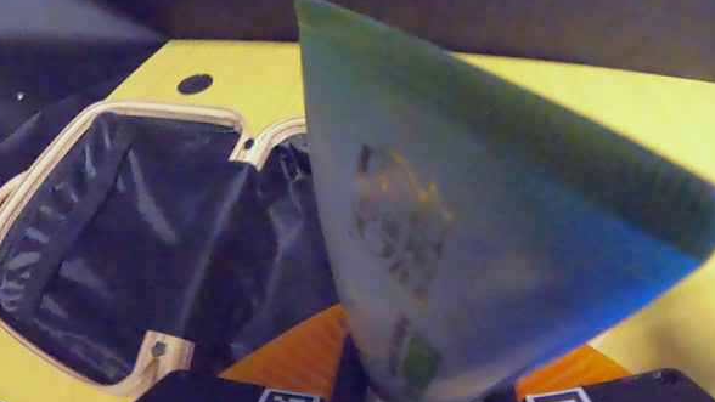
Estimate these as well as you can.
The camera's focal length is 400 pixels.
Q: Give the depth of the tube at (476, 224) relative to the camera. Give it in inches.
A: 2.0 inches
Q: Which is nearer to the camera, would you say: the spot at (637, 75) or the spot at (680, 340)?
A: The spot at (680, 340)
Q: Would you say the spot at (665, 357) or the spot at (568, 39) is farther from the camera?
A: The spot at (568, 39)
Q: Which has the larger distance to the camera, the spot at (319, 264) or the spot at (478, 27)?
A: The spot at (478, 27)
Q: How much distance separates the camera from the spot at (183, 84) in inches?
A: 19.9 inches
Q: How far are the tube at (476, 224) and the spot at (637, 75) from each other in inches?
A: 26.2 inches
